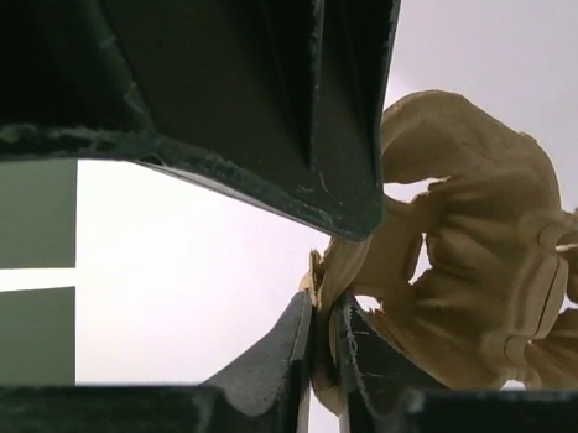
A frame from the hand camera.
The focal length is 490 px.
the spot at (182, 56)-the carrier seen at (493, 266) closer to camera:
spot at (182, 56)
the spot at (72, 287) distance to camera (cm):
78.5
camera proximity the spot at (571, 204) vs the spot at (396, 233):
spot at (396, 233)
